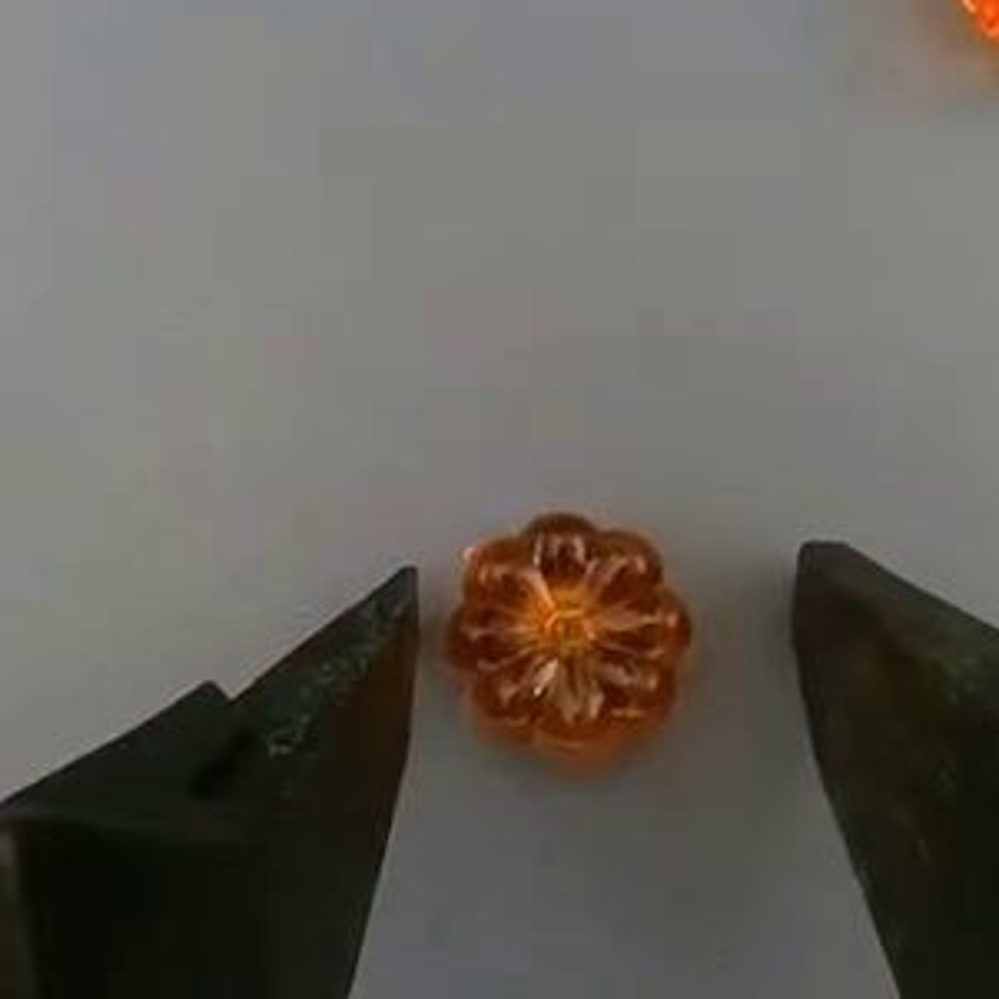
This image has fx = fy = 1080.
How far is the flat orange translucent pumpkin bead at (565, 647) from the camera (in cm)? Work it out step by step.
Physical size ≈ 2.3 cm
Edge pixels: (535, 752), (600, 526)
Size in the image = √((600 - 535)² + (752 - 526)²) = 235 px
Depth = focal length × physical size / size in the image = 1080 × 2.3 / 235 = 10.6 cm
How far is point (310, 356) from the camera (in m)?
0.12
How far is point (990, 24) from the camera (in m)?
0.12
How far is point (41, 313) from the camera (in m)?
0.12
